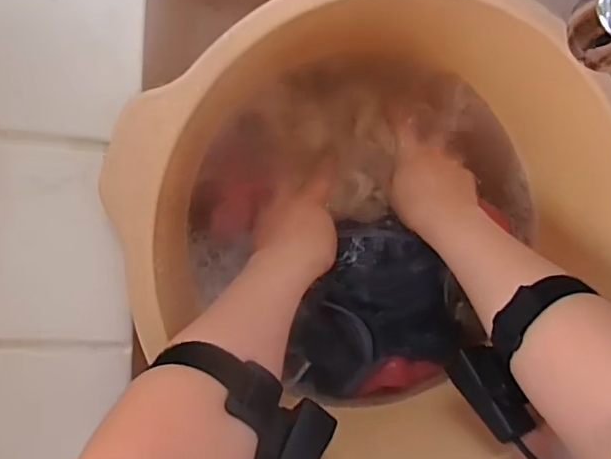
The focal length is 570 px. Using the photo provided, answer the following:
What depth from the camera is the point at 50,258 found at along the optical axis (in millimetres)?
376

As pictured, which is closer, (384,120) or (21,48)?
(21,48)

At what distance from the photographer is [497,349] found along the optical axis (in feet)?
1.28

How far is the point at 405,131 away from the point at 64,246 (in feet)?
1.03

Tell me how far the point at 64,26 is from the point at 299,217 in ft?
0.71

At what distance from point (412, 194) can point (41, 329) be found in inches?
12.23

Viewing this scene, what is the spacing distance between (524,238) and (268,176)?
25.7 centimetres

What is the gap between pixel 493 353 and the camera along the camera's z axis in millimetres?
397

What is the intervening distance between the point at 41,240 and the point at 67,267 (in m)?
0.02

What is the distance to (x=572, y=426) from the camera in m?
0.33

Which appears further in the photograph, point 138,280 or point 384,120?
point 384,120

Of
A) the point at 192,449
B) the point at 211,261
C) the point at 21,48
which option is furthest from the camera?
the point at 211,261

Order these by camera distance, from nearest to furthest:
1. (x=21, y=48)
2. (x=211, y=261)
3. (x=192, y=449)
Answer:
(x=192, y=449) → (x=21, y=48) → (x=211, y=261)

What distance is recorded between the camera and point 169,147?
14.25 inches

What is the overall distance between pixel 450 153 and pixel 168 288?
30.3cm

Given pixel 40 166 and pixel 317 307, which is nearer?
pixel 40 166

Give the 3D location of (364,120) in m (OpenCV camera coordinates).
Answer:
(0.057, -0.105, 0.543)

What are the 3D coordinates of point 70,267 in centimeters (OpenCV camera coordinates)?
(-15.1, 2.4, 38.0)

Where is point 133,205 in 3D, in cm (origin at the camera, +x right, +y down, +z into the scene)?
(-10.7, -1.5, 36.5)

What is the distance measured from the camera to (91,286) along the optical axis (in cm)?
38.5

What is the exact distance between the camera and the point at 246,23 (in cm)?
36.1

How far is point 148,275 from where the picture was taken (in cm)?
37.3

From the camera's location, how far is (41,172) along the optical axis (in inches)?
14.58
